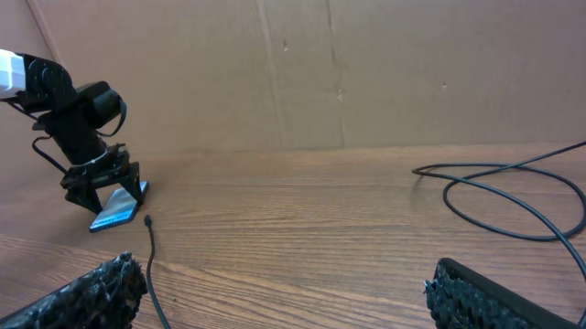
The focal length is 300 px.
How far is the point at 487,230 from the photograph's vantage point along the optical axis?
34.7 cm

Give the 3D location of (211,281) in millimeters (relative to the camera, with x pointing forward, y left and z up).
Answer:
(359, 95, -144)

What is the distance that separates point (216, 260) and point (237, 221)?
3.40 inches

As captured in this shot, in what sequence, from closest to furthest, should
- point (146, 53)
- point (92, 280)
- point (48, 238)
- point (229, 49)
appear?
point (92, 280) < point (48, 238) < point (229, 49) < point (146, 53)

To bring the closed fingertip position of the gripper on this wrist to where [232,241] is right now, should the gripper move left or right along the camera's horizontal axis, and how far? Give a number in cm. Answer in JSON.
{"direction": "left", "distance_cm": 8.3}

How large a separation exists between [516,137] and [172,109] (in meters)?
0.770

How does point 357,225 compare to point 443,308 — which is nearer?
point 443,308

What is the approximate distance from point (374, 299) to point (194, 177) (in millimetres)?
480

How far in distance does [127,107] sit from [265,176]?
1.736ft

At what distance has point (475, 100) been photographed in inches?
20.41

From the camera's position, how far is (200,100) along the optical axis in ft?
2.446

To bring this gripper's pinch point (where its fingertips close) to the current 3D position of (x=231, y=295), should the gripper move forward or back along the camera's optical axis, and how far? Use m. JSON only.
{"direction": "forward", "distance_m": 0.239}

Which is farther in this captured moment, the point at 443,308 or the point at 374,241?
the point at 374,241

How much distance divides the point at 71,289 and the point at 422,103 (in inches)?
23.15

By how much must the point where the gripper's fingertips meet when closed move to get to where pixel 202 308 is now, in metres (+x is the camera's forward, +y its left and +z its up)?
(0.231, 0.096, -0.125)

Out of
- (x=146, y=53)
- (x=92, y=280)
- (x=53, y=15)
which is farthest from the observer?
(x=53, y=15)

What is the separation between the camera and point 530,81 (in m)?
0.478

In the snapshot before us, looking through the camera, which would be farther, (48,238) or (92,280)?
(48,238)

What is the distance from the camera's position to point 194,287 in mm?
357

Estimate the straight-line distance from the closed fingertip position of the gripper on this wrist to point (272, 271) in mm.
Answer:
278

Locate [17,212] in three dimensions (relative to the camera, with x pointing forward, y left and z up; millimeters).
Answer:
(683, 632, -114)

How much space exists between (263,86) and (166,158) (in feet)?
1.181

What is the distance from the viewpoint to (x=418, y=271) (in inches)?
12.40

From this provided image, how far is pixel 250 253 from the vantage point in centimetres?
39.2

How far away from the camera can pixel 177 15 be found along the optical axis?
0.671 m

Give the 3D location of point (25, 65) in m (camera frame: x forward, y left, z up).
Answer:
(0.397, 0.357, 0.132)

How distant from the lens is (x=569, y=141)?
490 millimetres
